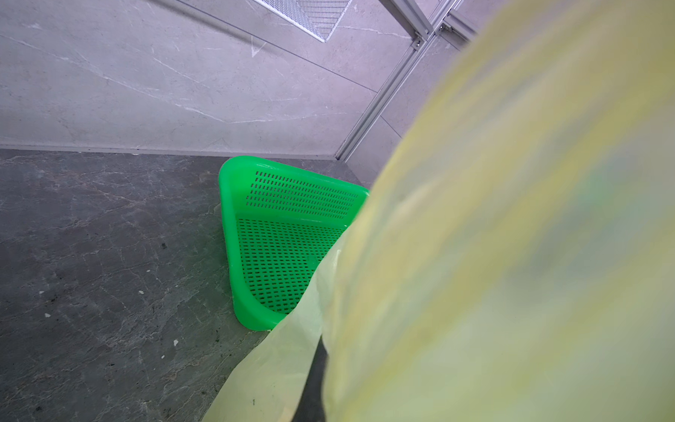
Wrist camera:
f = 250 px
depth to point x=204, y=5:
34.7 centimetres.
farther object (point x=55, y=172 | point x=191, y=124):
Point x=191, y=124.
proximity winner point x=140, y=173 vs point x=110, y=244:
Point x=110, y=244.
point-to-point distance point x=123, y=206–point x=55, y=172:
8.4 centimetres.
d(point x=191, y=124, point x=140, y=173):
12.5 centimetres.
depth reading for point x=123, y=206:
34.8 centimetres.
